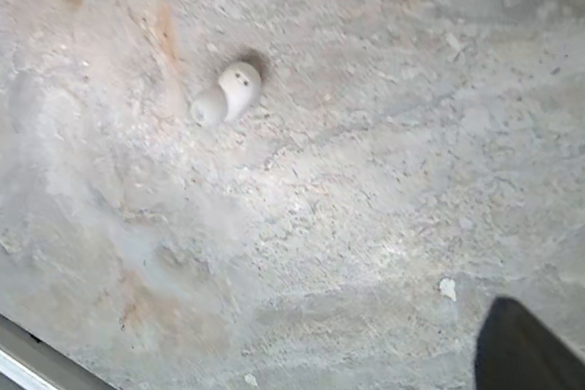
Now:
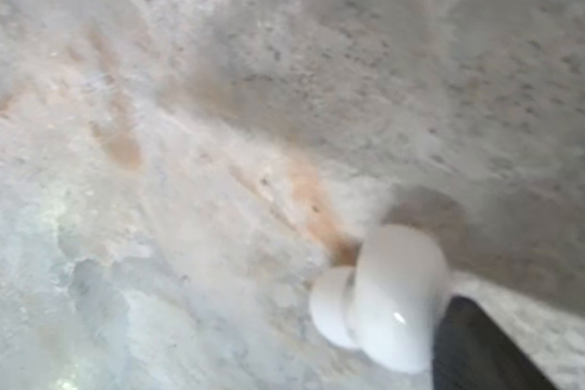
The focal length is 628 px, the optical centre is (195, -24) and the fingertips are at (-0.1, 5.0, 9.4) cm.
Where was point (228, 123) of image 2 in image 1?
out of view
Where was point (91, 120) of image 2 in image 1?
out of view
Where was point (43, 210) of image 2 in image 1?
[10, 36]
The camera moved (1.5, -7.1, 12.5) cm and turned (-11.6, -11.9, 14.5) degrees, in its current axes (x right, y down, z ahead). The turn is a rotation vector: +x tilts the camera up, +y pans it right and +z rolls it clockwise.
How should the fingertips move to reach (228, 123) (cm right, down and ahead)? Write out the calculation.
Match in image 1: out of view, so can't triangulate
Depth ≈ 11.7 cm
Right of the camera = (x − centre x) × depth / focal length = (228 − 195) × 11.7 / 628 = 0.6 cm
Down from the camera = (y − centre y) × depth / focal length = (123 − (-24)) × 11.7 / 628 = 2.7 cm
Offset = (right, down, depth) − fingertips = (0.6, 2.7, 11.7) − (-0.1, 5.0, 9.4) = (0.7, -2.3, 2.3) cm
If I closed now, would that point be between the fingertips? no
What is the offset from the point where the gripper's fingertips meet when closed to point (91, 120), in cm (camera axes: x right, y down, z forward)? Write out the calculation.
Match in image 1: out of view, so can't triangulate
Depth ≈ 13.2 cm
Right of the camera ≈ -2.2 cm
Down from the camera ≈ 2.8 cm
Offset = (right, down, depth) − fingertips = (-2.2, 2.8, 13.2) − (-0.1, 5.0, 9.4) = (-2.1, -2.2, 3.8) cm
If I closed now, would that point be between the fingertips? no
